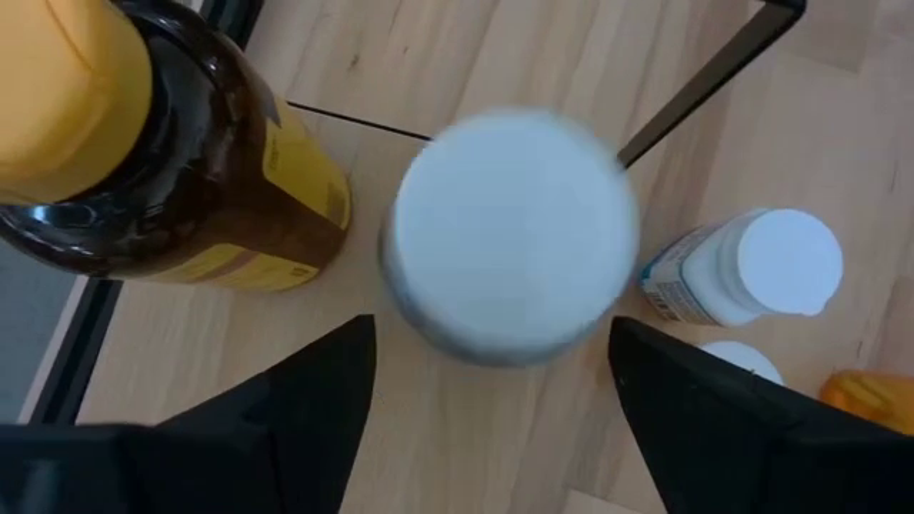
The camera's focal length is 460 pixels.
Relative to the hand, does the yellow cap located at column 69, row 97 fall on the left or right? I'd say left.
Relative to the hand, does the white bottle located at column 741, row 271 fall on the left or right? I'd say right.
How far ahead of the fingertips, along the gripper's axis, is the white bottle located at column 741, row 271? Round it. About 6 cm.
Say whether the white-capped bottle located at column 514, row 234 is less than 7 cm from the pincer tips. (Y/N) Y
